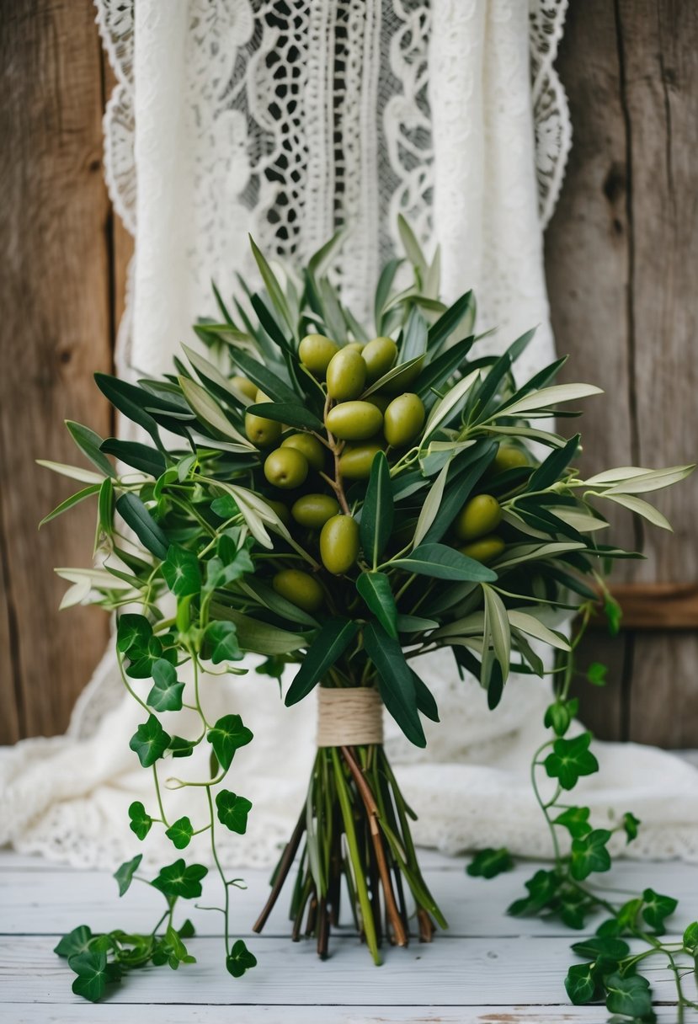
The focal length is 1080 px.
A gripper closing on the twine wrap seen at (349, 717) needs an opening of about 0.032m.
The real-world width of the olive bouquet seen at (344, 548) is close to 0.271m.
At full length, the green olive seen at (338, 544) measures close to 0.027m.
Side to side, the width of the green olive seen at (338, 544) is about 0.017m.
